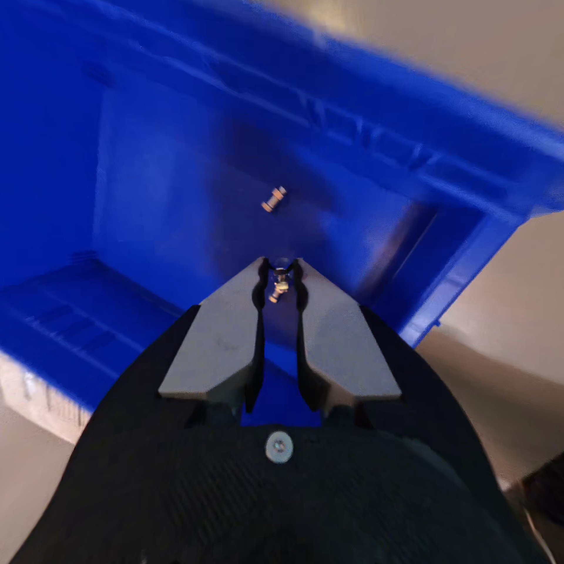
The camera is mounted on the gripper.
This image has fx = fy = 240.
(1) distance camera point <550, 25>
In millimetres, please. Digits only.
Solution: 119
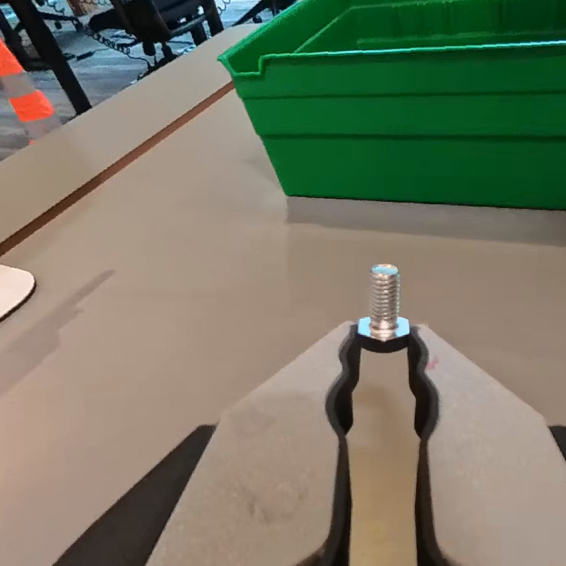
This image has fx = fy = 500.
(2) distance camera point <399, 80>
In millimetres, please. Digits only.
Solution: 315
